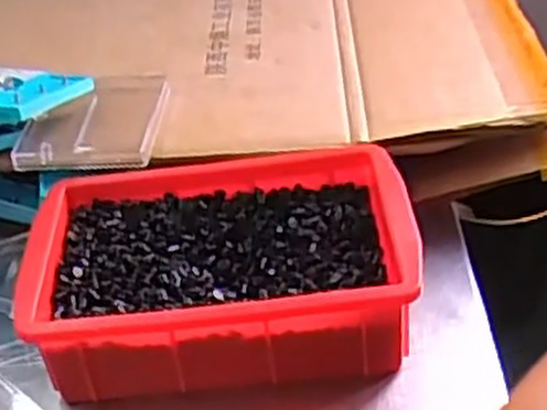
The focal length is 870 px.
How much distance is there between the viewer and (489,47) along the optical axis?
2.044 feet

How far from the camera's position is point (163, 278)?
1.549 feet

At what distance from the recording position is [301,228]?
49.4 cm

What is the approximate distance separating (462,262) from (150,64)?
10.15 inches

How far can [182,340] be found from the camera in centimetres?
42.7

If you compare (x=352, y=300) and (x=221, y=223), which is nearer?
(x=352, y=300)

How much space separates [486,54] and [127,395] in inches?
13.44

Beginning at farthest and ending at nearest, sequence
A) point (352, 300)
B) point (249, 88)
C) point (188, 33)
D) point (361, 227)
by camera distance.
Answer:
point (188, 33)
point (249, 88)
point (361, 227)
point (352, 300)

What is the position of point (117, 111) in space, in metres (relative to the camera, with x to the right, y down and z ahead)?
(-0.106, -0.062, 0.587)

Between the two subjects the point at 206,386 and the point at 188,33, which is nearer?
the point at 206,386

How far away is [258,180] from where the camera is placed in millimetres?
519

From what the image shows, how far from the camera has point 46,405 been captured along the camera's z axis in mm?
459

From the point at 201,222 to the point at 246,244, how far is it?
1.19 inches

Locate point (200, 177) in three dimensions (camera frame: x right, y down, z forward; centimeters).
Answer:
(-4.4, -1.6, 51.8)

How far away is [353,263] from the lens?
465mm

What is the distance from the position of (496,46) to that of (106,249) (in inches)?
12.37

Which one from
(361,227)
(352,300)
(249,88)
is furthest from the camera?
(249,88)

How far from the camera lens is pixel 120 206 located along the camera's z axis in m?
0.511

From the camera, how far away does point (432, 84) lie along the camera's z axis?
0.574 metres

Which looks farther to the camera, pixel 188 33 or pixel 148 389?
pixel 188 33

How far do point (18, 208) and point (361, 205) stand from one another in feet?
0.693

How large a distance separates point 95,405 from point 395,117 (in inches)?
9.94

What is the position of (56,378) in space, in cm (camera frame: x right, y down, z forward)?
(-11.4, 9.1, 44.6)
